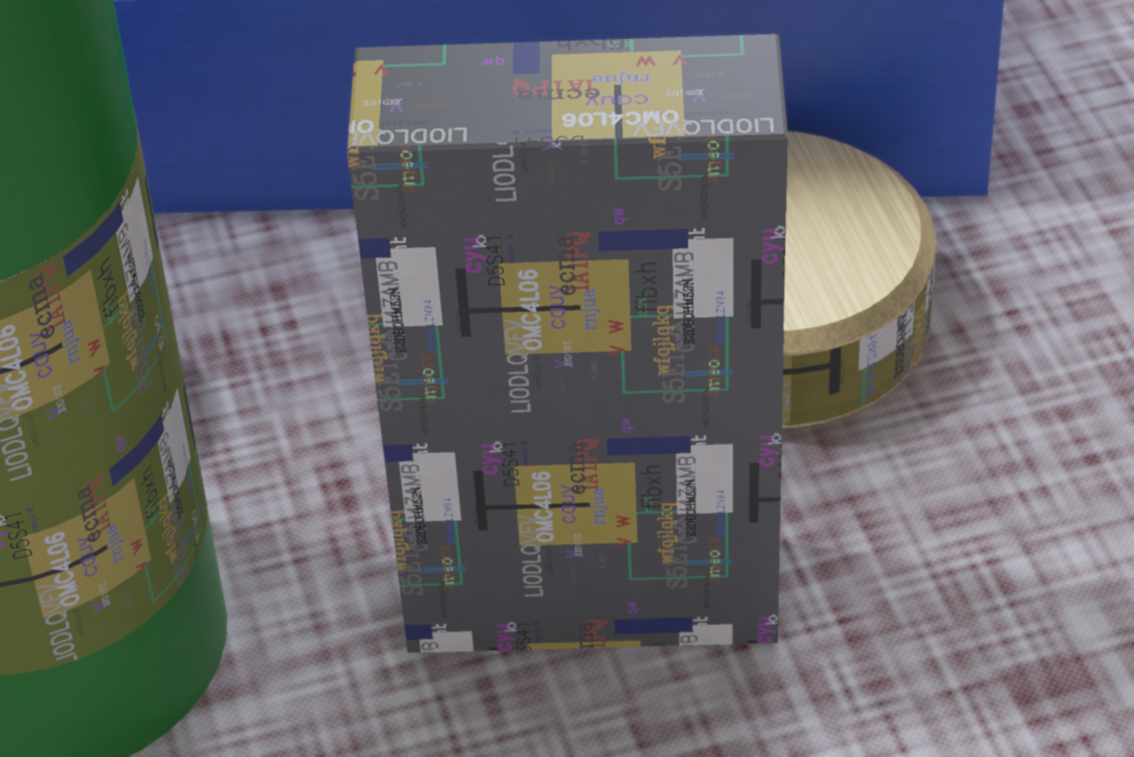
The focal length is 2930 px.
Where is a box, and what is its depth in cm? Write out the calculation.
Position in the image: (578, 335)
Edges: (371, 349), (783, 338)
Span in the image = √((783 − 371)² + (349 − 338)²) = 412 px
True span ≈ 8.9 cm
Depth = focal length × true span / span in the image = 2930 × 8.9 / 412 = 63.3 cm
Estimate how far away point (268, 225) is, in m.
0.82
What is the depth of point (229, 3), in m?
0.77
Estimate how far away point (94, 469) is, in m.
0.63
